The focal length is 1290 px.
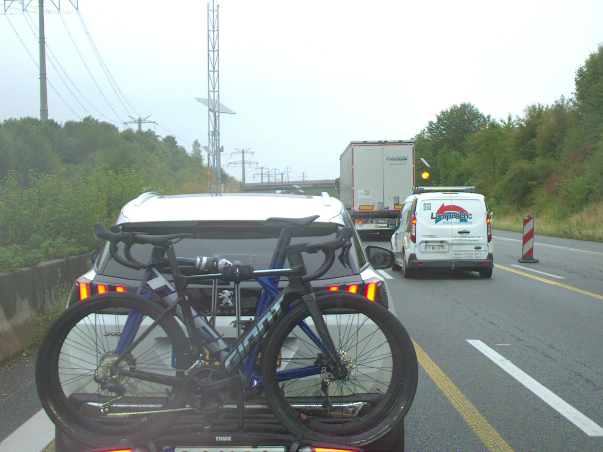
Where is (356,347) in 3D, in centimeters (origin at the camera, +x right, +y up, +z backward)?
(27, -58, -623)

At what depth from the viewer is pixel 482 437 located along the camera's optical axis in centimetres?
847

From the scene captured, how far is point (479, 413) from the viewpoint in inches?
374

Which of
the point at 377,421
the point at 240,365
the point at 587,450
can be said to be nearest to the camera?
the point at 240,365

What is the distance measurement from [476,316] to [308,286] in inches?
483

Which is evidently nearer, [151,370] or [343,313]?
[343,313]

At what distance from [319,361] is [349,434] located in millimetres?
465

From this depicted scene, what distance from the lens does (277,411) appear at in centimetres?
552

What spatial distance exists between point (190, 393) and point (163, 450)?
340 millimetres

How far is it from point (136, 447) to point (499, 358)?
7800mm

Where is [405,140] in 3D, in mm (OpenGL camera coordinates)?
(4166, 3400, -51659)

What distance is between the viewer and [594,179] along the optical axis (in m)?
78.8

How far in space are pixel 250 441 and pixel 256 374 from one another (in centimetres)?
39

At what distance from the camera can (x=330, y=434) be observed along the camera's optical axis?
598 cm

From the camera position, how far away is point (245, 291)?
5707 millimetres

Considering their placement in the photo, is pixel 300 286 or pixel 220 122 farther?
pixel 220 122

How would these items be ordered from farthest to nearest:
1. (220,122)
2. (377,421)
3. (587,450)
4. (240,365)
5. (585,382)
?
1. (220,122)
2. (585,382)
3. (587,450)
4. (377,421)
5. (240,365)

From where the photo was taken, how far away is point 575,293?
71.9 feet

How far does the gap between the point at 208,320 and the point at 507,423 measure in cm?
376

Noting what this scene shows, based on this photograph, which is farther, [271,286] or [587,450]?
[587,450]

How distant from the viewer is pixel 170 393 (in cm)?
610

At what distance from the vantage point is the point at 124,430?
5.69 meters

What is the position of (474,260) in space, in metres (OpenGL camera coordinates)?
(3.41, -0.68, -25.45)
